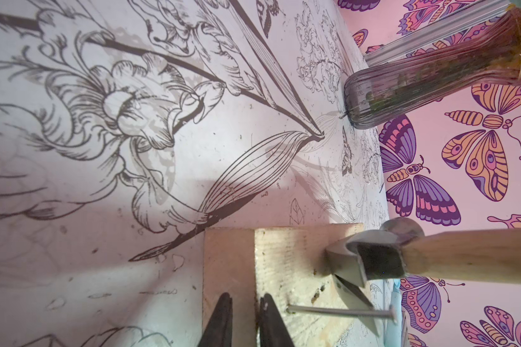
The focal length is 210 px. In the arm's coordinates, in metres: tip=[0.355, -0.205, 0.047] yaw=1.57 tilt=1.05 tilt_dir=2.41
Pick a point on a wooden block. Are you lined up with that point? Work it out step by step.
Wooden block: at (257, 261)
Going straight down, the gripper lands at: (208, 294)
Error right in the image ≈ 0.005 m
Error up in the image ≈ 0.017 m
Image right, in the arm's axes = (cos(yaw), sin(yaw)) = (cos(1.57), sin(1.57)) = (0.001, 1.000)
Image up, in the arm's axes = (-sin(yaw), cos(yaw)) = (-1.000, 0.001)
Move = error right × image right + error up × image up = 0.005 × (0.001, 1.000) + 0.017 × (-1.000, 0.001) = (-0.017, 0.005) m
Goal = tip + move = (0.355, -0.205) + (-0.017, 0.005) = (0.338, -0.200) m
Distance to move = √((-0.017)² + 0.005²) = 0.018 m
Lined up (within 0.02 m)? 0.018 < 0.02, so yes
